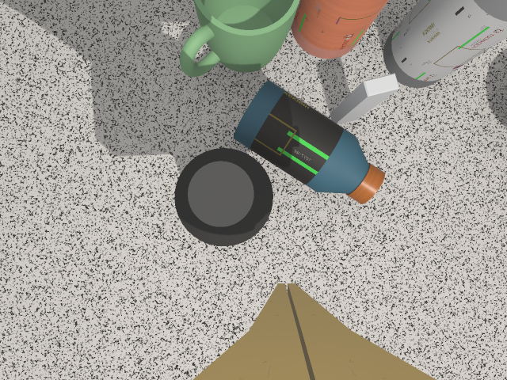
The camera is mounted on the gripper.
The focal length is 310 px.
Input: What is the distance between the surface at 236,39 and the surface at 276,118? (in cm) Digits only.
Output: 5.7
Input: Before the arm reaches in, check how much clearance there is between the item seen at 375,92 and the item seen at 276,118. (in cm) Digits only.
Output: 0.9
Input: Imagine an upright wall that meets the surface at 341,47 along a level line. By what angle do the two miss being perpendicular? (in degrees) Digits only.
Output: 89
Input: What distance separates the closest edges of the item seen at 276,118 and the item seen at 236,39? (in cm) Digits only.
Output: 1.8
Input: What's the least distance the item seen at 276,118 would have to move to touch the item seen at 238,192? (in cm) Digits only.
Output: 1.4
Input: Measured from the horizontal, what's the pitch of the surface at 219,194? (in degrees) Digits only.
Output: 0
